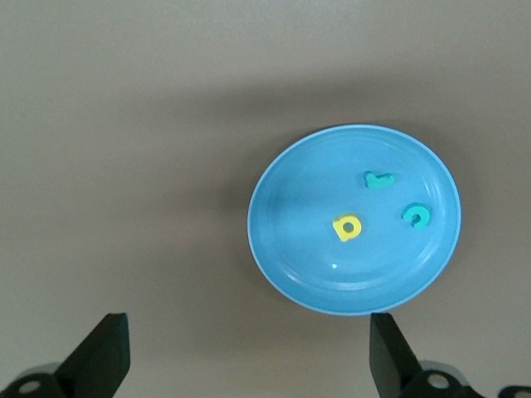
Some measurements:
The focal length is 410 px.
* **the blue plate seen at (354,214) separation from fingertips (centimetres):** 24.8
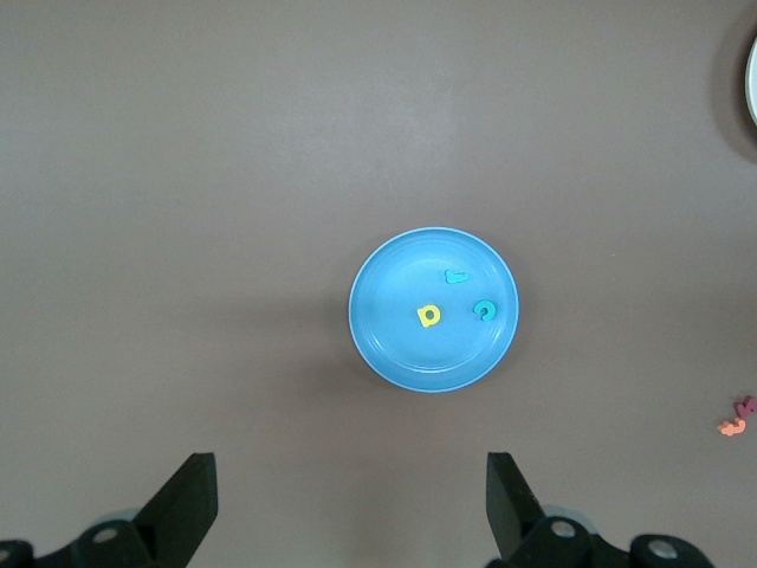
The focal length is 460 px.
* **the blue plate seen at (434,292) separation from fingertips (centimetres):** 39.6
